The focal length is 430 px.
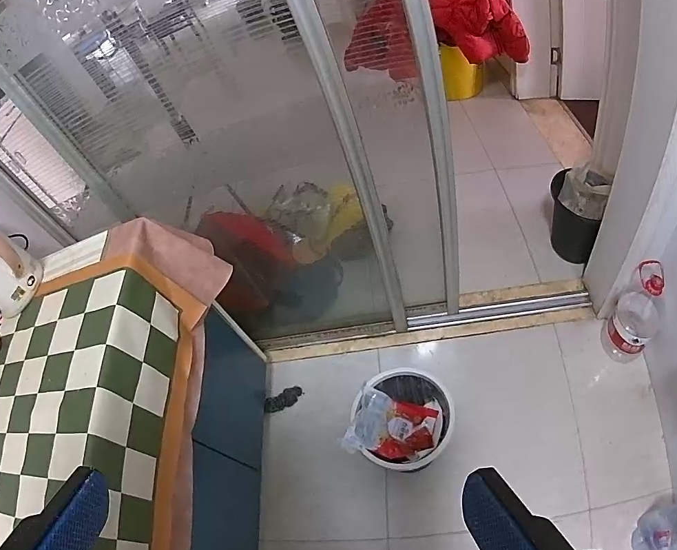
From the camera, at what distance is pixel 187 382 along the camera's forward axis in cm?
76.0

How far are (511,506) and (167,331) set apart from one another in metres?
0.756

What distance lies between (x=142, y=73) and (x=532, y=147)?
165.7 centimetres

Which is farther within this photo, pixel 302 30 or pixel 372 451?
pixel 372 451

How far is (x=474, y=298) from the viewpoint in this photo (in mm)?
1393

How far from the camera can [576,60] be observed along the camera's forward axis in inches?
67.49

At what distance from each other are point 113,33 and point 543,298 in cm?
139.1

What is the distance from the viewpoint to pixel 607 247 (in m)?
1.088

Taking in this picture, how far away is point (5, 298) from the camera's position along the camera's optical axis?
68.9 centimetres

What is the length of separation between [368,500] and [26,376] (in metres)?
0.941

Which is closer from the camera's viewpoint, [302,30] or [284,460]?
[302,30]

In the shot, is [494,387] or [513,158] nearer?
[494,387]

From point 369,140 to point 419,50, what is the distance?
0.226 metres

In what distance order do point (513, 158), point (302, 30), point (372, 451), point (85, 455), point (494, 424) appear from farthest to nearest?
1. point (513, 158)
2. point (494, 424)
3. point (372, 451)
4. point (302, 30)
5. point (85, 455)

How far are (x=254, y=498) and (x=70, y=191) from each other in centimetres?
92.6

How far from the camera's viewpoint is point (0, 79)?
0.562 m

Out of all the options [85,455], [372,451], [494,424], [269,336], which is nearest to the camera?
[85,455]

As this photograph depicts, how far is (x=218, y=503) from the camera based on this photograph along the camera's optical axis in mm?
836

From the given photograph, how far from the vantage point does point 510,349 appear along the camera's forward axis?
4.135ft

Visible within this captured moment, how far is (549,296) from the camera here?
133.0 centimetres

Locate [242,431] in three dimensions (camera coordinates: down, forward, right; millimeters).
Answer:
(403, 1034, -248)

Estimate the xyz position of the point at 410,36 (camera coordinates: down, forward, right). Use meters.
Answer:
(-0.418, 0.650, 0.134)

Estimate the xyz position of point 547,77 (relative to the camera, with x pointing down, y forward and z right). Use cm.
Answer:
(-106.2, 185.8, 109.8)
